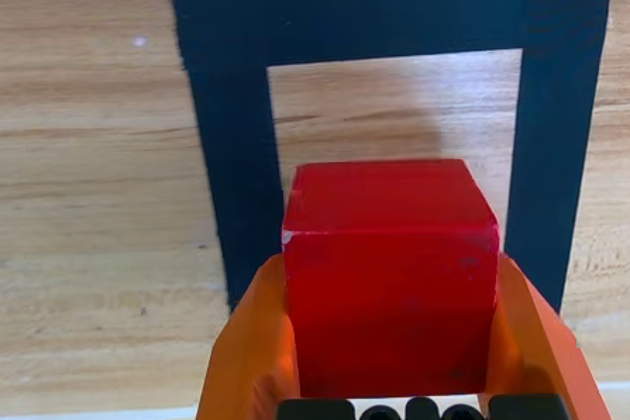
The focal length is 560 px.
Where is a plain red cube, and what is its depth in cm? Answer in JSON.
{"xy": [389, 243], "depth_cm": 10.6}
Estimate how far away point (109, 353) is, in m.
0.175
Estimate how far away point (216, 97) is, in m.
0.139
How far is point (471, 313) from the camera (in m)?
0.113
